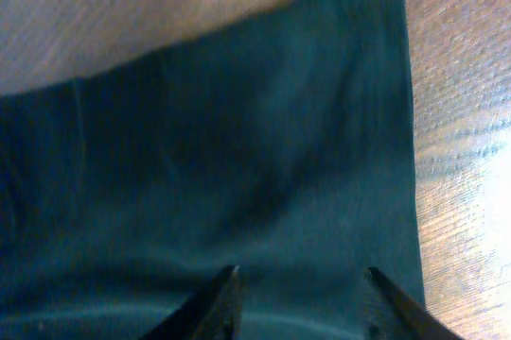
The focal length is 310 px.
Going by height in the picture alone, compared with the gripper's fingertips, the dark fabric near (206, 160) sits higher.
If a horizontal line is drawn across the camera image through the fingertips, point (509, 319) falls below it.
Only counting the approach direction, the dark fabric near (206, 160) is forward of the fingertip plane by 9.2cm.
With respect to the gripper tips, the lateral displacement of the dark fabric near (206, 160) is 5.5cm left.
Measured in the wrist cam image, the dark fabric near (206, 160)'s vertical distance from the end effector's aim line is 0.2cm up.
